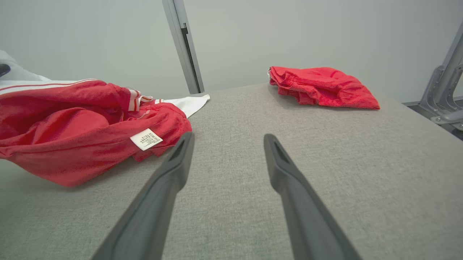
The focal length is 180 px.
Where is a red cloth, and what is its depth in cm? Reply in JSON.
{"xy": [320, 86], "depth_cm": 28.2}
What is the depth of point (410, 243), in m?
0.128
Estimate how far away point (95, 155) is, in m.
0.197
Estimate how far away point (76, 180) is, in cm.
20.4
